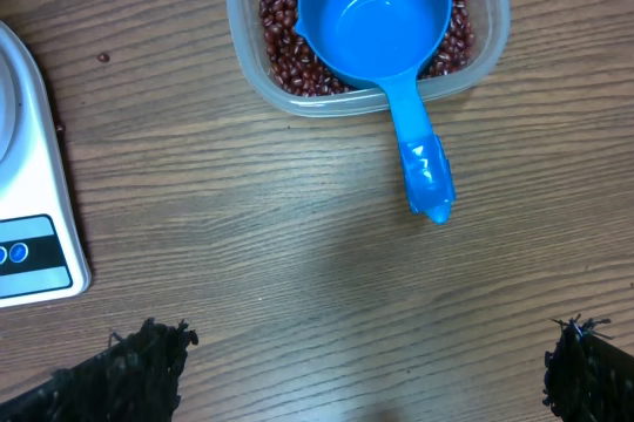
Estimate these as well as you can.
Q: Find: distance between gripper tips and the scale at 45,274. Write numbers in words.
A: Eleven inches
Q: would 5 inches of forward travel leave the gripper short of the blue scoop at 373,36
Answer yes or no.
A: Yes
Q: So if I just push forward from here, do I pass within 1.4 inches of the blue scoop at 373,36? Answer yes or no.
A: No
